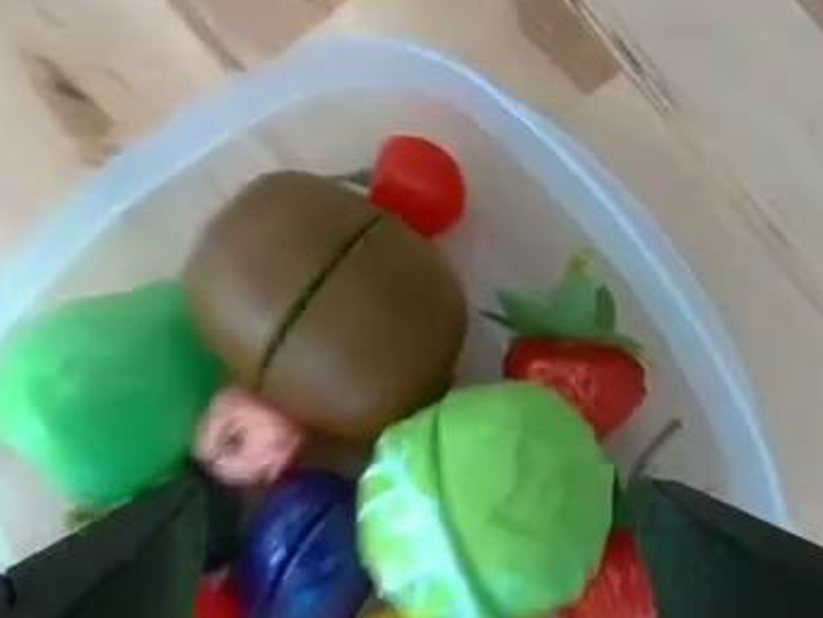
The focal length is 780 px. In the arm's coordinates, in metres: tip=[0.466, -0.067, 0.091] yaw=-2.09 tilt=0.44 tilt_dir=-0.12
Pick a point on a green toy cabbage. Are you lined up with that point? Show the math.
Green toy cabbage: at (489, 477)
Going straight down, the gripper lands at: (459, 500)
Offset right in the image ≈ 0.006 m
Offset up in the image ≈ 0.004 m
Image right, in the arm's axes = (cos(yaw), sin(yaw)) = (cos(-2.09), sin(-2.09)) = (-0.496, -0.868)
Image up, in the arm's axes = (-sin(yaw), cos(yaw)) = (0.868, -0.496)
Move = offset right * image right + offset up * image up = 0.006 * (-0.496, -0.868) + 0.004 * (0.868, -0.496) = (0.000, -0.007) m
Goal = tip + move = (0.466, -0.067) + (0.000, -0.007) = (0.466, -0.074) m
Distance to move = sqrt(0.000^2 + (-0.007)^2) = 0.007 m
Lined up (within 0.02 m)? 0.007 < 0.02, so yes
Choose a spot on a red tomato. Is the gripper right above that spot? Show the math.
Red tomato: at (419, 183)
Going straight down, the gripper lands at: (459, 500)
Offset right in the image ≈ -0.010 m
Offset up in the image ≈ 0.069 m
Image right, in the arm's axes = (cos(yaw), sin(yaw)) = (cos(-2.09), sin(-2.09)) = (-0.496, -0.868)
Image up, in the arm's axes = (-sin(yaw), cos(yaw)) = (0.868, -0.496)
Move = offset right * image right + offset up * image up = -0.010 * (-0.496, -0.868) + 0.069 * (0.868, -0.496) = (0.065, -0.026) m
Goal = tip + move = (0.466, -0.067) + (0.065, -0.026) = (0.531, -0.093) m
Distance to move = sqrt(0.065^2 + (-0.026)^2) = 0.070 m
Lined up (within 0.02 m)? 0.070 >= 0.02, so no
